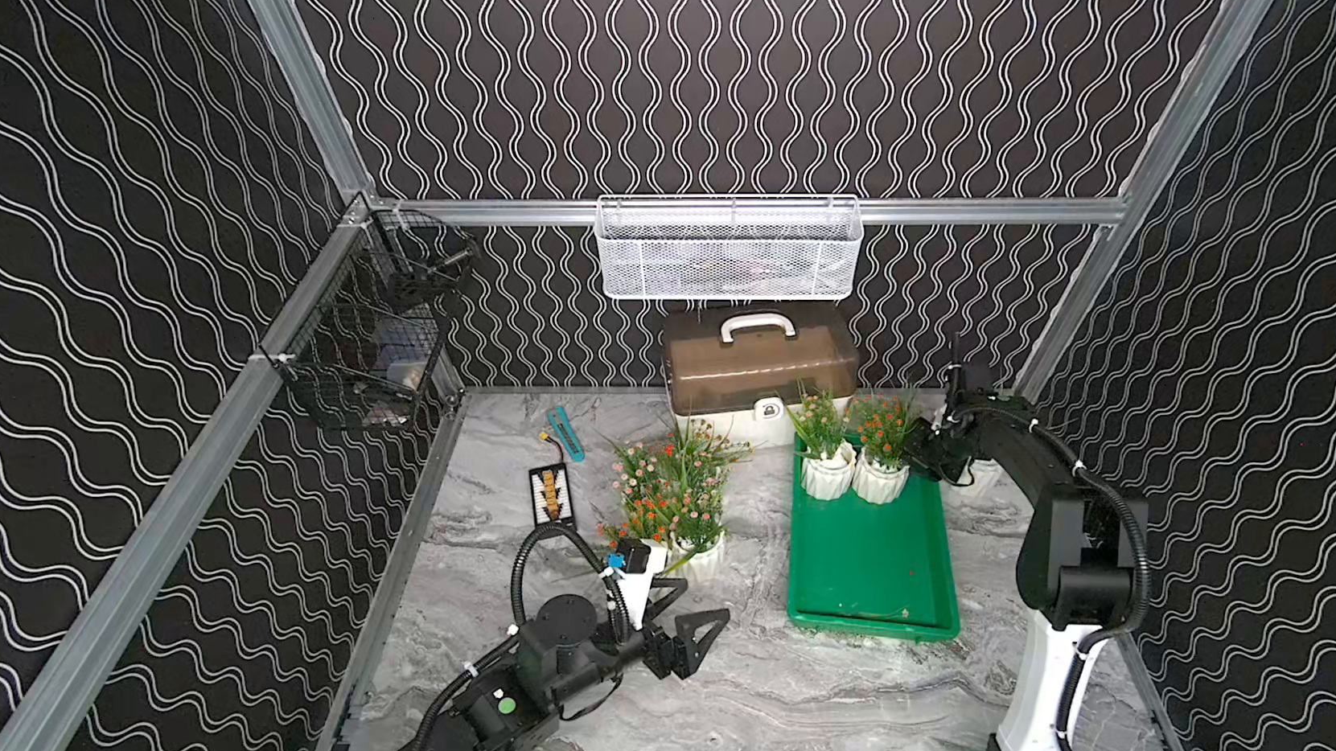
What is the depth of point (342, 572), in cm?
91.1
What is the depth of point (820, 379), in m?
1.098
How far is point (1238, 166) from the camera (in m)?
0.765
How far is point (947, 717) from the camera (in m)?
0.836
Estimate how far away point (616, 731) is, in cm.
82.8
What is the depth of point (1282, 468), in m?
0.688
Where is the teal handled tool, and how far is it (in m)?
(575, 445), 1.128 m
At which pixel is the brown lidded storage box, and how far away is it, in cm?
(741, 367), 96.8 cm
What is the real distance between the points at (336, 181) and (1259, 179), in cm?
123.1
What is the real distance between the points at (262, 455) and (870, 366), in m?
1.020
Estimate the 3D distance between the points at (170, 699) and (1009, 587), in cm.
108.9
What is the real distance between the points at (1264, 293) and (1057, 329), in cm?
40.0
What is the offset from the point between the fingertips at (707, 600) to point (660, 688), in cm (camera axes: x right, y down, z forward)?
-6.7, 16.0, 13.7
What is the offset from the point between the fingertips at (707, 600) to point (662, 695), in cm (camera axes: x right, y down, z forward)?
-6.4, 16.7, 13.2
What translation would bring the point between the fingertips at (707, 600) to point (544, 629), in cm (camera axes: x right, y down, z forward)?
-15.0, -1.3, -16.7
